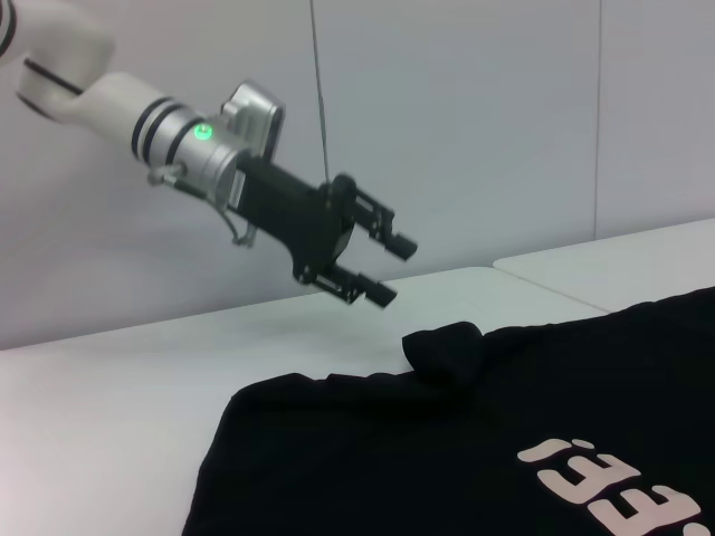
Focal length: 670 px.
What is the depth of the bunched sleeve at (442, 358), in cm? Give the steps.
Actual span ≈ 6.2 cm
Edge pixels: (411, 365), (481, 350)
Span in pixels = √((481 - 411)² + (365 - 350)²) = 72 px
Depth = focal length × actual span / span in pixels = 670 × 6.2 / 72 = 57.7 cm
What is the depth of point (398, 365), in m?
0.583
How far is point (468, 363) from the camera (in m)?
0.545
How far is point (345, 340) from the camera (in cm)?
65.2
